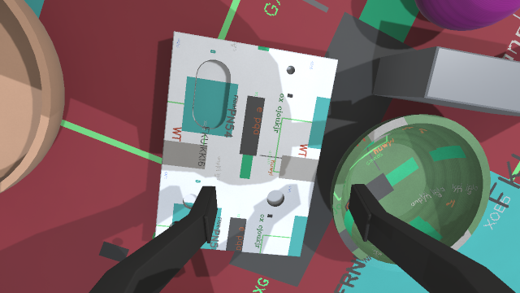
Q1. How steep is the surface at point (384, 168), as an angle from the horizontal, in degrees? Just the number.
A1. 0

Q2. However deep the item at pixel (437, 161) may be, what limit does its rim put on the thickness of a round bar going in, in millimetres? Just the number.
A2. 85

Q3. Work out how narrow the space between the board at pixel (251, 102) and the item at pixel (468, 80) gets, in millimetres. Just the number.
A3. 31

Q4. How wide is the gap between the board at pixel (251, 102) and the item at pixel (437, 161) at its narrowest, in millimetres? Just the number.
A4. 10

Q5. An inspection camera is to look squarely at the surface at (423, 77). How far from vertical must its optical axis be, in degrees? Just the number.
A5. 90

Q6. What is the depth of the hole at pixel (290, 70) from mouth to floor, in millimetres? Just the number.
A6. 7

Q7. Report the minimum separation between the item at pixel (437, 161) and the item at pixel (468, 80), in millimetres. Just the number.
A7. 7

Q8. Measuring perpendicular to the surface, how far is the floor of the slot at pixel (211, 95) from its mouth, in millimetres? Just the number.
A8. 4

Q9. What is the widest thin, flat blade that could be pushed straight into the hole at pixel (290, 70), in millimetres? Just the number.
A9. 5

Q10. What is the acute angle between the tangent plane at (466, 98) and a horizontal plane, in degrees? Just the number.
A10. 1

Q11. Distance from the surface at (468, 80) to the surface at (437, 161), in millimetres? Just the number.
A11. 71

